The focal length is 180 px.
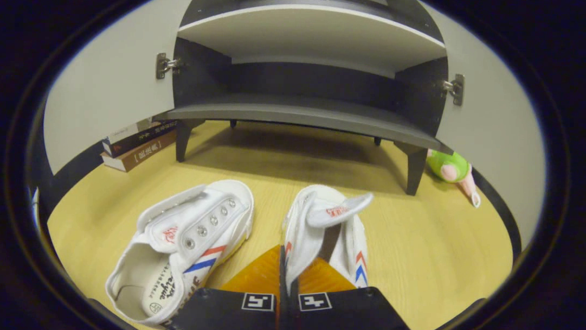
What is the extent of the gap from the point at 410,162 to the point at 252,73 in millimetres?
472

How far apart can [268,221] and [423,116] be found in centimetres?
34.3

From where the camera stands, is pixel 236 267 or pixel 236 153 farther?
pixel 236 153

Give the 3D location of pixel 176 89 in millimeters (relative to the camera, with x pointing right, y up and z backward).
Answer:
(-219, 171, -247)

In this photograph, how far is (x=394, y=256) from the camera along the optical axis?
15.7 centimetres

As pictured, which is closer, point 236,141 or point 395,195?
point 395,195

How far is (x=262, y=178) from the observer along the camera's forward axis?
28.8 centimetres

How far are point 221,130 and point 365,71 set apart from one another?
46.7cm

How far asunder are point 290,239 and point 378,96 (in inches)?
18.45

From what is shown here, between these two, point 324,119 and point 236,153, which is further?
point 236,153

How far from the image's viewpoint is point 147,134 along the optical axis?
31.6 cm

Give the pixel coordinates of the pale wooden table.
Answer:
(424,251)

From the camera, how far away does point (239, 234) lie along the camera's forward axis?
0.153m

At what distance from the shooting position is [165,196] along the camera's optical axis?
22.1cm

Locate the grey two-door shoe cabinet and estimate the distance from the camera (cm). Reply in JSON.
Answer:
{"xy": [305, 115], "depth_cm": 21.2}

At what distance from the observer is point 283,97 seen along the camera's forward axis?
363 millimetres

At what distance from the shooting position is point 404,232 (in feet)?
0.628

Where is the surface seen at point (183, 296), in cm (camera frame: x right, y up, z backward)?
(-7.2, -9.6, -6.3)

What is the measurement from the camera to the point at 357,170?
339 mm
